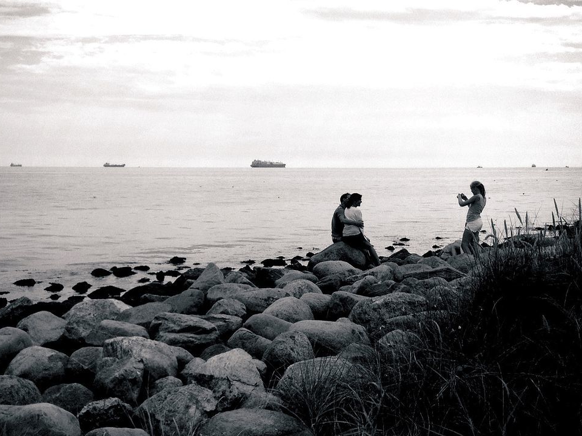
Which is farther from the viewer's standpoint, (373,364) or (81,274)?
(81,274)

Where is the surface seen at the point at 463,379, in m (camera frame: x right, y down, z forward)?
(1.20, 1.13, 4.10)

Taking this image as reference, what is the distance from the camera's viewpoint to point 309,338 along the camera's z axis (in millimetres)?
6389

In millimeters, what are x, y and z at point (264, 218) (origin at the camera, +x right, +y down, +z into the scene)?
(-1522, 21, 32281)

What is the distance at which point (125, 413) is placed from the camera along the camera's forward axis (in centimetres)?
490

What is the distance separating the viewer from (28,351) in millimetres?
6454

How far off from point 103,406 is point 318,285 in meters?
6.97

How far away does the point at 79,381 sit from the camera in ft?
20.4

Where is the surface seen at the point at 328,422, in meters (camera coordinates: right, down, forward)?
(0.26, 1.43, 4.04)

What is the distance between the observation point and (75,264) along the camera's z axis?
1715 centimetres

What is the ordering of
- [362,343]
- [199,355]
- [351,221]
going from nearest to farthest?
[362,343]
[199,355]
[351,221]

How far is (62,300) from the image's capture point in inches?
497

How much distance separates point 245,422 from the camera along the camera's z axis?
4.17 m

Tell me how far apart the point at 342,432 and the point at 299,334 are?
209 centimetres

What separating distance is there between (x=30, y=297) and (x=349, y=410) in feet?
35.0

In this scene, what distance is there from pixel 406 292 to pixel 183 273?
25.9ft

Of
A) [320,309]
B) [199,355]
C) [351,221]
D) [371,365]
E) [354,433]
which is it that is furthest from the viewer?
[351,221]

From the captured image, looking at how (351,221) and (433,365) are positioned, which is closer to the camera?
(433,365)

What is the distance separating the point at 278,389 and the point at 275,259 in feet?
43.4

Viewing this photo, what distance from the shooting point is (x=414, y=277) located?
983 centimetres

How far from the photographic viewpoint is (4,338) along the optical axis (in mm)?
6998

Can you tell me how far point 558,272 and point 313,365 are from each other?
2166mm

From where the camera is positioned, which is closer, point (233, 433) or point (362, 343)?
point (233, 433)
